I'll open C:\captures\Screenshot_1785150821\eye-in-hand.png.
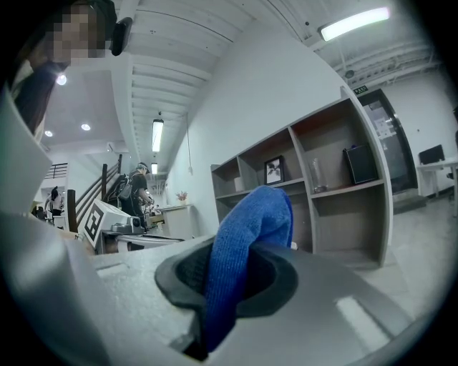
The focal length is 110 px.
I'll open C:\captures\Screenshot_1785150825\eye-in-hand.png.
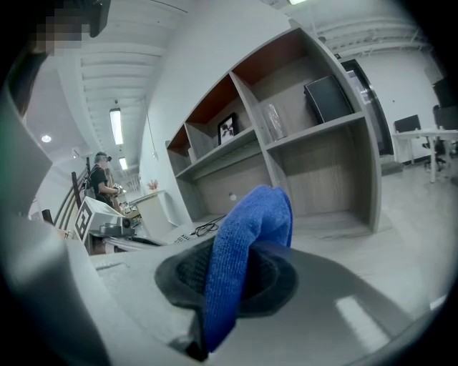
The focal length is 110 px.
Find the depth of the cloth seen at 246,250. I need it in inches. 2.9
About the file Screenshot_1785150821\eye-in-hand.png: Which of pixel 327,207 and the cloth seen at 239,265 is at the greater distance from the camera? pixel 327,207
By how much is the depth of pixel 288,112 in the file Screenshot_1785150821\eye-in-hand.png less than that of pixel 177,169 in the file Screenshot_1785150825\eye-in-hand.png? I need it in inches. 8.2
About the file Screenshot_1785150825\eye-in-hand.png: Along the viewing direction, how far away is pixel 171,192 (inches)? 53.6
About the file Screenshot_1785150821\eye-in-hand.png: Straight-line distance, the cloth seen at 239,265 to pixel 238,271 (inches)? 0.2
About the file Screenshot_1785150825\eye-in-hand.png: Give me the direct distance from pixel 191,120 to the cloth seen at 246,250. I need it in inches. 22.3
